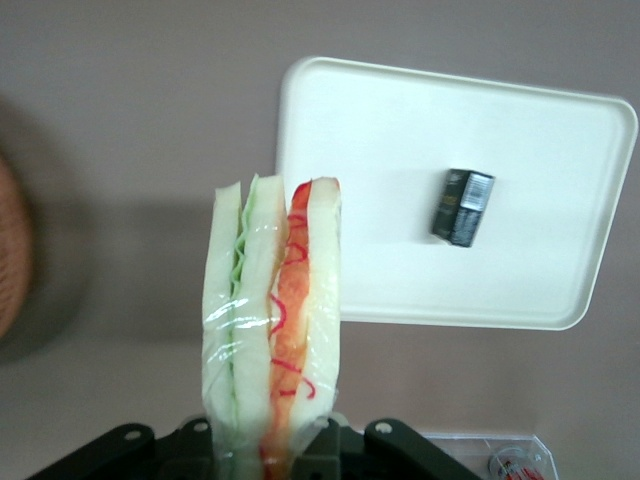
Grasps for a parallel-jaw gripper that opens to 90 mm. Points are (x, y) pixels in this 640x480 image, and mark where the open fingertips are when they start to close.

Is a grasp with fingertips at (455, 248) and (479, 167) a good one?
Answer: Yes

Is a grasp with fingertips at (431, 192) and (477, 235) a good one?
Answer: Yes

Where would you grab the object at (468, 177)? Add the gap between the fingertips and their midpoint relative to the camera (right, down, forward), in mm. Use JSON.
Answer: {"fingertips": [[450, 247], [463, 163]], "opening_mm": 84, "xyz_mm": [135, -39, 389]}

